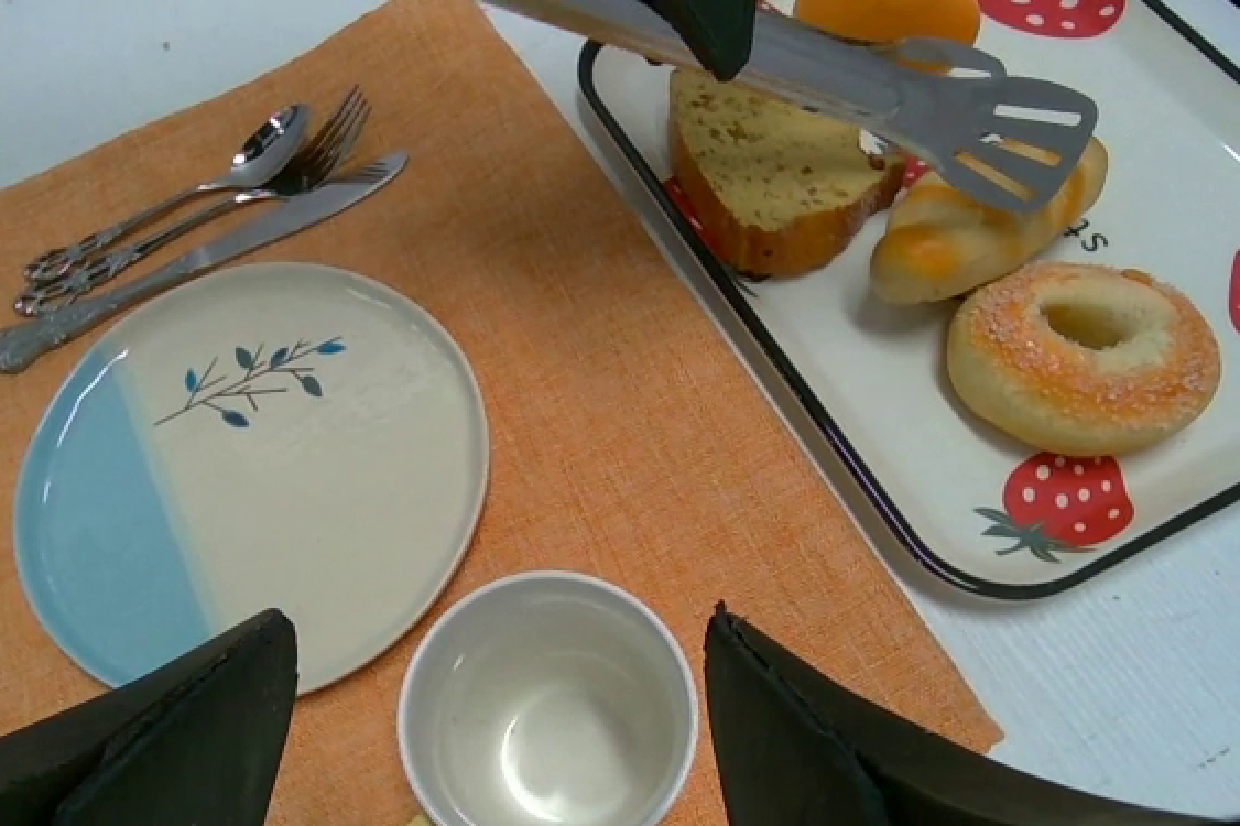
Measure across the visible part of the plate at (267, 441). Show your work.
Physical size ≈ 20.8 cm
Edges: (24, 469), (486, 485)
Size in the image = √((486 − 24)² + (485 − 469)²) = 462 px
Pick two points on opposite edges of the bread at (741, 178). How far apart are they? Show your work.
Physical size ≈ 9.4 cm
Edges: (672, 154), (862, 222)
Size in the image = √((862 − 672)² + (222 − 154)²) = 202 px
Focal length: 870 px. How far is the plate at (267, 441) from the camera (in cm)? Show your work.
Depth = focal length × physical size / size in the image = 870 × 20.8 / 462 = 39.2 cm
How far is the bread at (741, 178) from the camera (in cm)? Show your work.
Depth = focal length × physical size / size in the image = 870 × 9.4 / 202 = 40.5 cm
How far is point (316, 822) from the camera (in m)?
0.32
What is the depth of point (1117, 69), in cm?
42.1
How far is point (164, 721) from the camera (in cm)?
9.4
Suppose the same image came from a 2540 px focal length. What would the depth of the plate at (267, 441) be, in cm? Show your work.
Depth = focal length × physical size / size in the image = 2540 × 20.8 / 462 = 114.4 cm
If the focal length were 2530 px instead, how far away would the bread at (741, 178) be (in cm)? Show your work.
Depth = focal length × physical size / size in the image = 2530 × 9.4 / 202 = 117.7 cm
